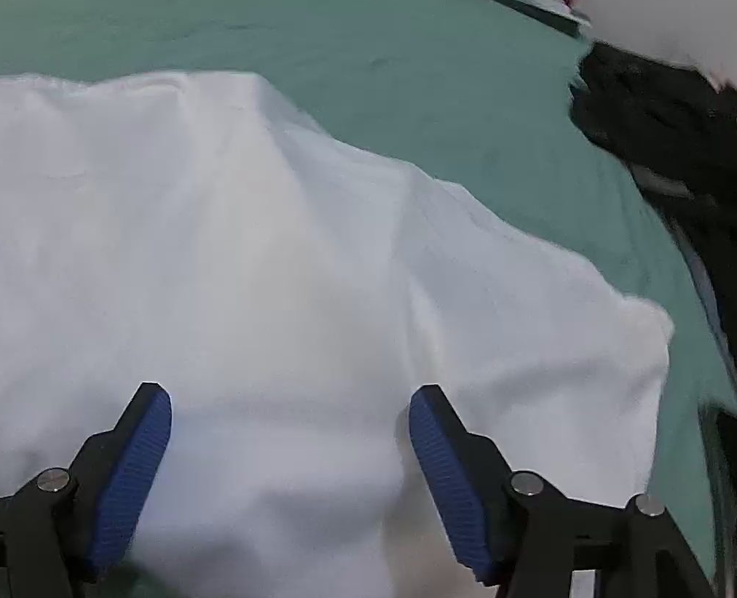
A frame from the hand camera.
- what depth is the surface at (218, 597) at
Tell me briefly.
- That's 3.6 inches.
- is the surface at (535, 116) closer than 40 inches to the camera
Return a boolean.
- true
- How far does the camera sit from the surface at (377, 362)? Tell me briefly.
- Roughly 5.0 inches.
- depth of the surface at (589, 311)
Tell me briefly.
- Around 7.4 inches.
- What is the depth value of the surface at (146, 175)? Tell me briefly.
- Estimated at 5.9 inches.
